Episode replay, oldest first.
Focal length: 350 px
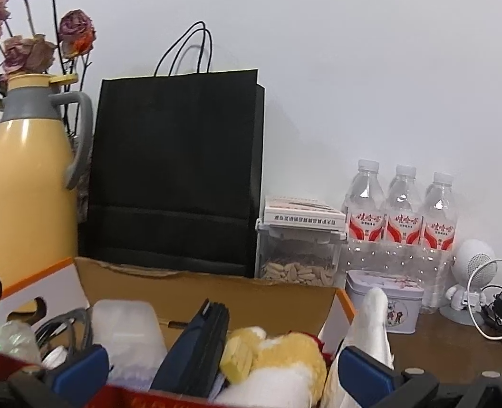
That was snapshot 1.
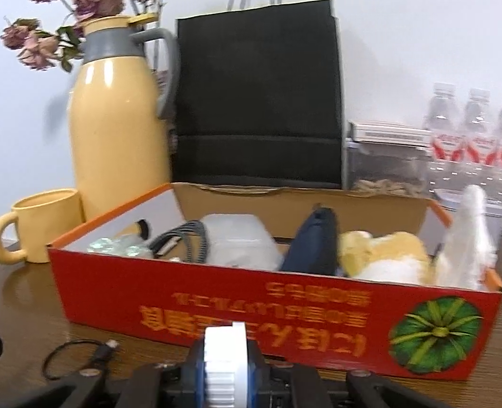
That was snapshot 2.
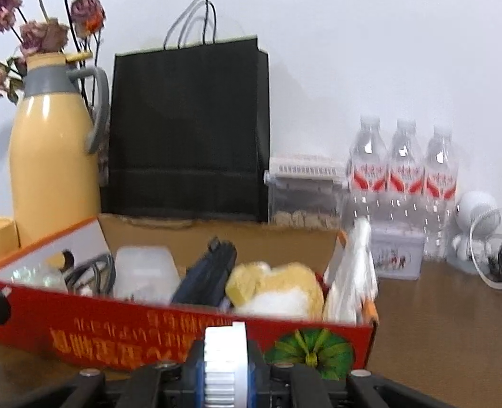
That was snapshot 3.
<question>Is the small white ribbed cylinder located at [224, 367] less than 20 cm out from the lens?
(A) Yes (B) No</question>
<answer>A</answer>
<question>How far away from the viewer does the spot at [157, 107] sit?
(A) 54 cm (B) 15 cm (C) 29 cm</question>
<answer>A</answer>
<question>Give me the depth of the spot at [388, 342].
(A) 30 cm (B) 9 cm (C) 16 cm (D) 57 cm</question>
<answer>A</answer>
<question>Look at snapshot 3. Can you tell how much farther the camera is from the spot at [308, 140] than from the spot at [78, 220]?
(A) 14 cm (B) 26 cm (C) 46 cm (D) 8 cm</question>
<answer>A</answer>
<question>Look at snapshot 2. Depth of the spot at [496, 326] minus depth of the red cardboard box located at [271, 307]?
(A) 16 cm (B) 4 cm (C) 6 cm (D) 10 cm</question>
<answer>B</answer>
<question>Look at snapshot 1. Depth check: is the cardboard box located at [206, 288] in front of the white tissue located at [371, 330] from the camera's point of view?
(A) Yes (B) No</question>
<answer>B</answer>
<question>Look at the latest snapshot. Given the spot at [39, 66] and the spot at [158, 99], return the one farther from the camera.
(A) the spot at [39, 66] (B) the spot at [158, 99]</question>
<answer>B</answer>
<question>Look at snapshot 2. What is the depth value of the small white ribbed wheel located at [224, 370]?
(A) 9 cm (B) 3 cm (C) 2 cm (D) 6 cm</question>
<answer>A</answer>
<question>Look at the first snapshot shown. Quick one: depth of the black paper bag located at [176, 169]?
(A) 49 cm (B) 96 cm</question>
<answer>A</answer>
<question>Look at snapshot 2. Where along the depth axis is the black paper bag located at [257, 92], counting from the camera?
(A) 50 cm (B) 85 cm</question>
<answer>A</answer>
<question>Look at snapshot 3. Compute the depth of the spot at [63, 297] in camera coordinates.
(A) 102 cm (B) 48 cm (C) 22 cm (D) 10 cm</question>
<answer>C</answer>
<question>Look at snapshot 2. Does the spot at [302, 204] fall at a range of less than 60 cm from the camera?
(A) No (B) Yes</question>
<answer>B</answer>
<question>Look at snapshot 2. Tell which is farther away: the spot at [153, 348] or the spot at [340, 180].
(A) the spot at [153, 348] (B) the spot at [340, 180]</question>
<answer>B</answer>
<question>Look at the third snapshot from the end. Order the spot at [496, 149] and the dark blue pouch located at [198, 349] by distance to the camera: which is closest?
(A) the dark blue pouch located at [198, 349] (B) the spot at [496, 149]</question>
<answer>A</answer>
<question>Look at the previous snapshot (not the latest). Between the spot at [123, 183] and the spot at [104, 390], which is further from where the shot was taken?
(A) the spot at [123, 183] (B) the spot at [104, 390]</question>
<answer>A</answer>
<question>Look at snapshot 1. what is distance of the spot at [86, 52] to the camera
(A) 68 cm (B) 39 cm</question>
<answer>B</answer>
